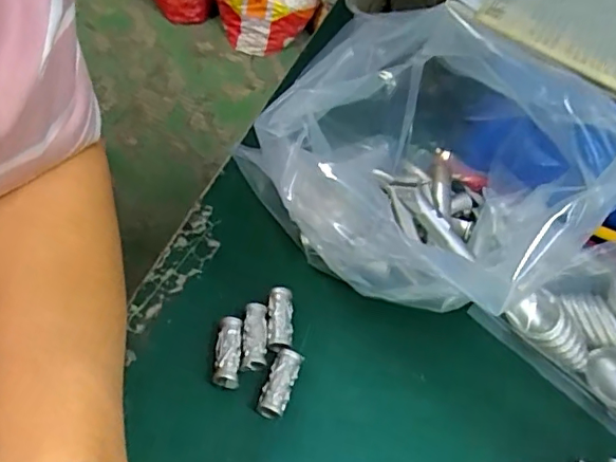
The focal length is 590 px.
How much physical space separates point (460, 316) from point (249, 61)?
1624 millimetres

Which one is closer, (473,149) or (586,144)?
(586,144)

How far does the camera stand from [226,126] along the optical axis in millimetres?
1553

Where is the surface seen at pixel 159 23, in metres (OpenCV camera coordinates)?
(-0.492, -0.685, 1.887)

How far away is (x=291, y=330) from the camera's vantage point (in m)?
0.295

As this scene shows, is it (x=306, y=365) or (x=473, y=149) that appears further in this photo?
(x=473, y=149)

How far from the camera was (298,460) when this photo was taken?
269mm

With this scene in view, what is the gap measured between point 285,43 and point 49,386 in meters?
1.722

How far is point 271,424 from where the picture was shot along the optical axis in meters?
0.275

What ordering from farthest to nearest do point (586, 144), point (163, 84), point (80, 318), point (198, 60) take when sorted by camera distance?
point (198, 60), point (163, 84), point (586, 144), point (80, 318)

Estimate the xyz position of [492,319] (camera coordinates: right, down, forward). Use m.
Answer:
(0.096, 0.046, 0.325)

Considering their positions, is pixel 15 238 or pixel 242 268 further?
pixel 242 268

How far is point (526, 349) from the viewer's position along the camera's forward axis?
321mm

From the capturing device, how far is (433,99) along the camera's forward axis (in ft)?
1.097

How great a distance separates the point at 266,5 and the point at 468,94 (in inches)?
67.20

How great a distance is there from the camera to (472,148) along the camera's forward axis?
36.3cm

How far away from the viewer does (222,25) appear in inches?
75.73

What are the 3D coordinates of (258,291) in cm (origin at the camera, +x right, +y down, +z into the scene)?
(-2.6, 3.1, 30.8)

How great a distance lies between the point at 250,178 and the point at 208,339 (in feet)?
0.353

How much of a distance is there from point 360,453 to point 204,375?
80 mm

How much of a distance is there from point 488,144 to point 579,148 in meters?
0.079

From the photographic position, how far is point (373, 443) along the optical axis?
280 mm

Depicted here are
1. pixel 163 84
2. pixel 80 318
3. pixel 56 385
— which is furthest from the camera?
pixel 163 84
